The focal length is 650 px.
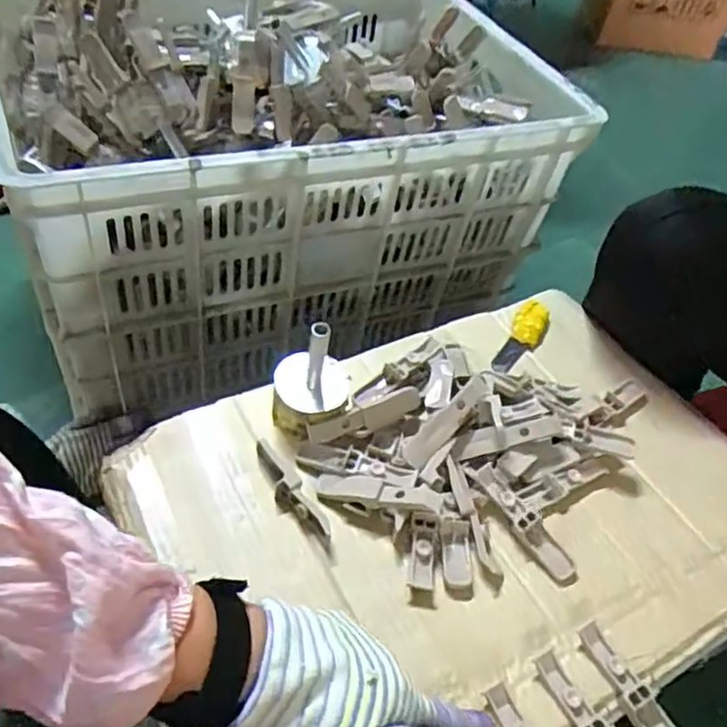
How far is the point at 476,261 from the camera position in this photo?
0.891m

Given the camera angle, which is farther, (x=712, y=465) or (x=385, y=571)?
(x=712, y=465)

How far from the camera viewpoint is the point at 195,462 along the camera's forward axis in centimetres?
52.6

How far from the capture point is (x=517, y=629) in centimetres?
46.8

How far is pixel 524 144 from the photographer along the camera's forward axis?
753 millimetres

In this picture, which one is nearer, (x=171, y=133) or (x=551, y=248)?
(x=171, y=133)

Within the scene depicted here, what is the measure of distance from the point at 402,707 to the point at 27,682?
0.607ft

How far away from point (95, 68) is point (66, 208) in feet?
0.509

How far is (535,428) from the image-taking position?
21.42 inches

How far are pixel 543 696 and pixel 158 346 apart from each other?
0.539m

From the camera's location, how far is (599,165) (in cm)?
176.5

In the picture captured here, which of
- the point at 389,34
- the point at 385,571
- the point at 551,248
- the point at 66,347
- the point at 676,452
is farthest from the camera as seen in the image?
the point at 551,248

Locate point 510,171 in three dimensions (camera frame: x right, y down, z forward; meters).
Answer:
(0.177, -0.233, 0.792)

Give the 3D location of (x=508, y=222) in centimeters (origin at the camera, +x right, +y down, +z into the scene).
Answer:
(19.0, -18.5, 86.4)

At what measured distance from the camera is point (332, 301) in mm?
850

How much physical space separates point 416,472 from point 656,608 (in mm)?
201

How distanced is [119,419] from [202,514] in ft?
1.150

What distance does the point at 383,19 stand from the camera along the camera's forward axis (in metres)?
1.055

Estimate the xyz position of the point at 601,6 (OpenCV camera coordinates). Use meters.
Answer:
(0.684, -1.029, 1.892)

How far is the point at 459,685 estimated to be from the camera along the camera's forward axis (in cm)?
43.5

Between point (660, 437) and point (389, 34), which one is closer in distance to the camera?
point (660, 437)

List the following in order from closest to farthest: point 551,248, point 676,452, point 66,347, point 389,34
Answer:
point 676,452, point 66,347, point 389,34, point 551,248

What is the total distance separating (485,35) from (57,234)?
573 millimetres
